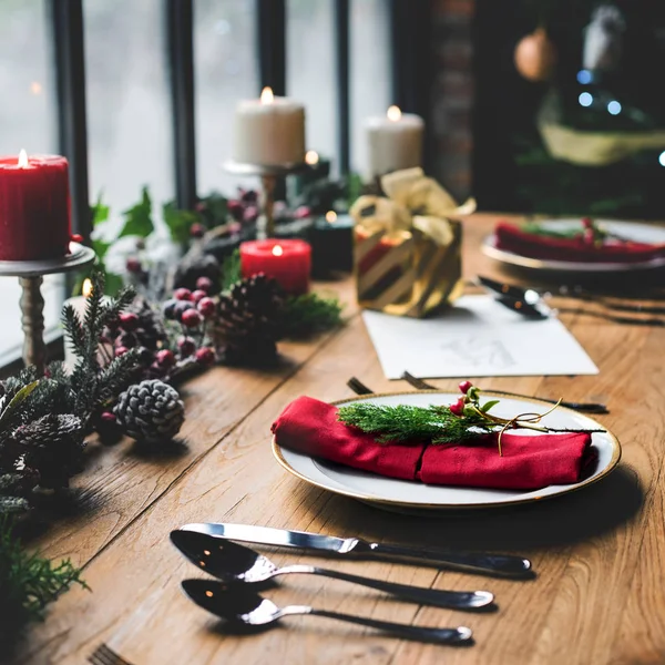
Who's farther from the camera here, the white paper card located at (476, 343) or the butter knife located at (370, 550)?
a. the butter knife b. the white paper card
b.
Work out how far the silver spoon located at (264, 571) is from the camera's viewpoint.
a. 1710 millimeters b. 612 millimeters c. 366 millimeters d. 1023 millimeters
d.
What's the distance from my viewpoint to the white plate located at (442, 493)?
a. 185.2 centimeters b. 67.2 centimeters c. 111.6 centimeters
c.
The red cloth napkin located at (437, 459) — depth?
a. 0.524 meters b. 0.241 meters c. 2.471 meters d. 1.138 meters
d.
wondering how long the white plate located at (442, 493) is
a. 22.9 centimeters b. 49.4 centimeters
a.
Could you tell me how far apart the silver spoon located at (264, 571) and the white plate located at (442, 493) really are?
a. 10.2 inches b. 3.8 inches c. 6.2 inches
c.
